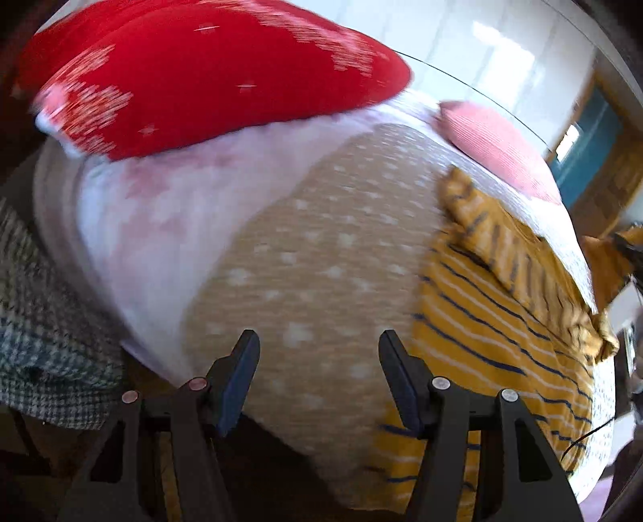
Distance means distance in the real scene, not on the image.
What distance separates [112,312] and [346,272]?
0.230 meters

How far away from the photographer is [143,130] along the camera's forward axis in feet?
0.594

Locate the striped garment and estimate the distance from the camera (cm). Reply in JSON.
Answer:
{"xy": [494, 345], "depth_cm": 17.9}

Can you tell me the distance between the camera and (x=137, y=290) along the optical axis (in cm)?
15.9

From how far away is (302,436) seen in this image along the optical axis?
13.9cm

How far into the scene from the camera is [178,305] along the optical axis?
161mm

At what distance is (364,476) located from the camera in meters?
0.128

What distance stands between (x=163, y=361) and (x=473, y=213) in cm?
38.4

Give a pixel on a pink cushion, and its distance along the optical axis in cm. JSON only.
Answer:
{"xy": [494, 149], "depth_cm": 44.0}

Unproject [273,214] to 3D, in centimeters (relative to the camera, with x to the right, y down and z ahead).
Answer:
(-4.1, -5.0, 21.3)

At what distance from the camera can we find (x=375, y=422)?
14.0 cm

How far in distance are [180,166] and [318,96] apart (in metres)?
0.242

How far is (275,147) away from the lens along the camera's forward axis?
11.43 inches

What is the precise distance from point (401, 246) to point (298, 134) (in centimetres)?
23.0

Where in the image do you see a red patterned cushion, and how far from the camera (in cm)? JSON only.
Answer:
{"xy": [209, 72], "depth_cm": 18.2}

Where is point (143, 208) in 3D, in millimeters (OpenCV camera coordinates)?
(-162, -57, 180)

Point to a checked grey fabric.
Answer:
[44, 341]

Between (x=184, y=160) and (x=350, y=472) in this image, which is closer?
(x=350, y=472)

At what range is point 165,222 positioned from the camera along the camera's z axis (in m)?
0.180

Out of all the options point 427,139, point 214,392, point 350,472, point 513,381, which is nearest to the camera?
point 214,392

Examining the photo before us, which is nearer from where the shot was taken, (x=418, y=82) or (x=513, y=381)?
(x=513, y=381)
